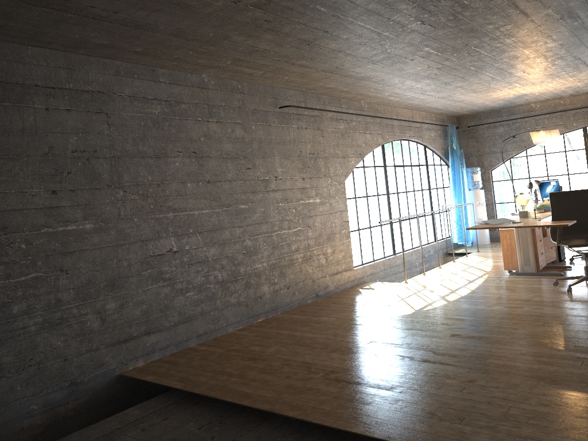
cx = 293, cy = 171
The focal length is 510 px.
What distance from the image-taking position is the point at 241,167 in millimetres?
5261

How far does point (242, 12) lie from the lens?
3455 mm

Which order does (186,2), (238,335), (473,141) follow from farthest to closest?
(473,141)
(238,335)
(186,2)

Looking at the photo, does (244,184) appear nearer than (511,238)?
Yes

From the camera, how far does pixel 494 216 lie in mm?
9780

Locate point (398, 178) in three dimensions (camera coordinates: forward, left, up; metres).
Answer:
(35.23, -7.24, -0.49)

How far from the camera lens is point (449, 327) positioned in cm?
433

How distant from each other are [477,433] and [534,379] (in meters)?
0.81

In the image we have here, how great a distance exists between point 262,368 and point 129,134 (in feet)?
7.15

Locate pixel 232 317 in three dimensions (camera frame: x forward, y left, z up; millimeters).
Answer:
(4943, 596, -1429)

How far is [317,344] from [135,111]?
8.18ft

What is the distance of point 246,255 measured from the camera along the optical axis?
204 inches

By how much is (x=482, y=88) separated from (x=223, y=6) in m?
5.01

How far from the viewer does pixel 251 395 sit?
324cm

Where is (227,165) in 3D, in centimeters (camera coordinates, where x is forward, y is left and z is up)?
(511, 67, 6)

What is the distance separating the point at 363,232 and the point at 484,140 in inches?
986

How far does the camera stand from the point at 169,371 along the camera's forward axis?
3.87 m

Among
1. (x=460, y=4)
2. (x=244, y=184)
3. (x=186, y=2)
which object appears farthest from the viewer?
(x=244, y=184)

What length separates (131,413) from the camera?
3.34m

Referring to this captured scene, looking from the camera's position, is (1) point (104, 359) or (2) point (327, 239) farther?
(2) point (327, 239)

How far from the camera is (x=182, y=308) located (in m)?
4.49

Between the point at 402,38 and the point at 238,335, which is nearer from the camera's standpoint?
the point at 402,38

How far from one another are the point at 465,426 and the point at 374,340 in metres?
1.62
